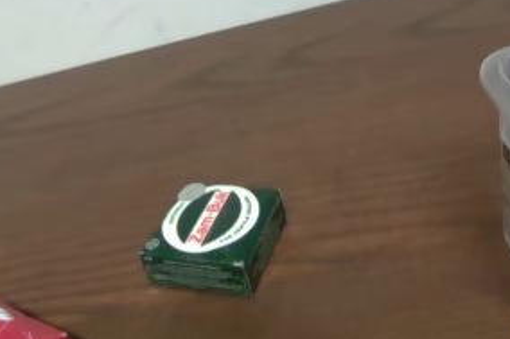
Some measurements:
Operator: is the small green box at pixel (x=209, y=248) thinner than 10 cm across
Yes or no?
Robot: yes
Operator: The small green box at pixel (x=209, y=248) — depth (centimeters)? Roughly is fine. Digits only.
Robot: 31
